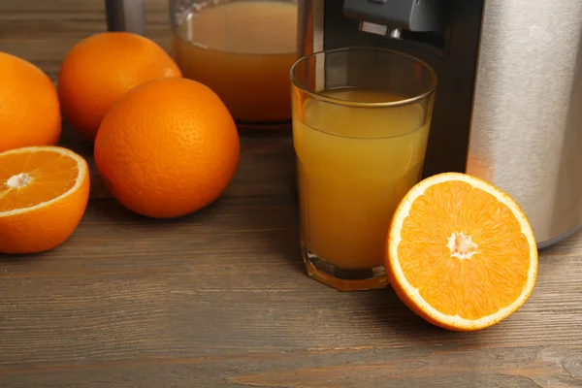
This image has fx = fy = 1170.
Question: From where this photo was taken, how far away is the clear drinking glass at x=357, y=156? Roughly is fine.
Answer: Its depth is about 59 cm.

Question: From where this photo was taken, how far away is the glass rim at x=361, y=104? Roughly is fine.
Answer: Its depth is about 57 cm.

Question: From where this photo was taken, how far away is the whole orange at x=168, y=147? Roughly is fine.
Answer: Its depth is about 65 cm.

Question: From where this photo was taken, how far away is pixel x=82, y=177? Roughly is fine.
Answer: Its depth is about 65 cm.

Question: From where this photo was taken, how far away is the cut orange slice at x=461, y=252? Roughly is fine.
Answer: Its depth is about 58 cm.

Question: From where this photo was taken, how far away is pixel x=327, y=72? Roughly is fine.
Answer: Its depth is about 63 cm.

